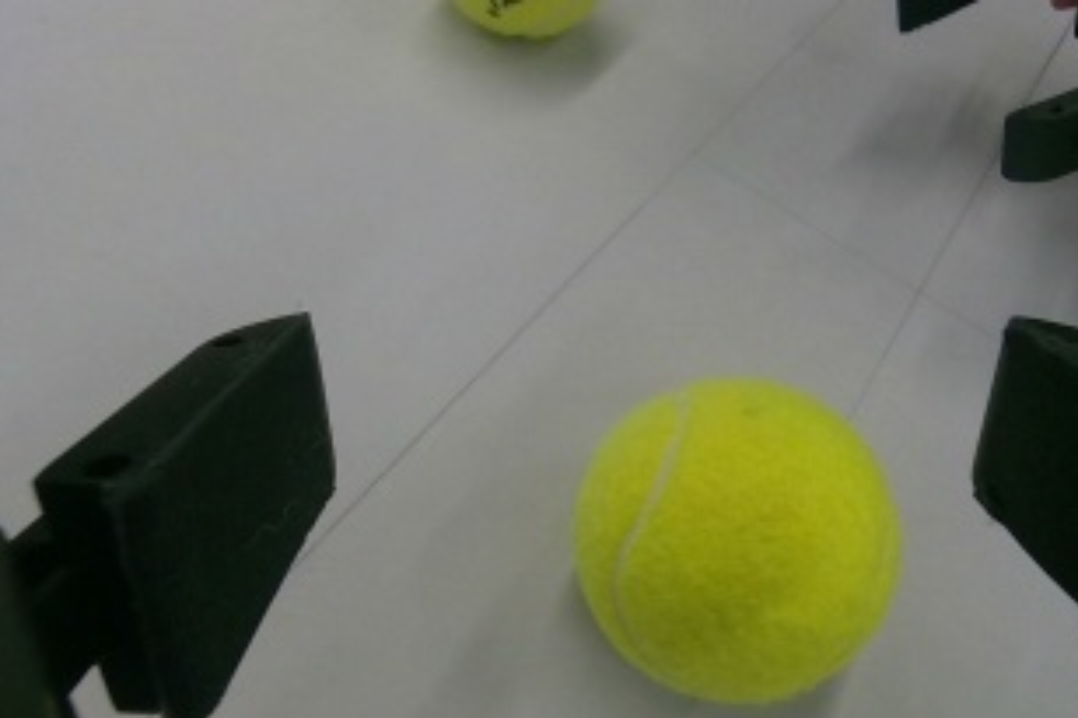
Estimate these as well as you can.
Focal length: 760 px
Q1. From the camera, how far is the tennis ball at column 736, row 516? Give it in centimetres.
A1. 13.2 centimetres

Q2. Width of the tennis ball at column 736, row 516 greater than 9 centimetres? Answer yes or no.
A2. no

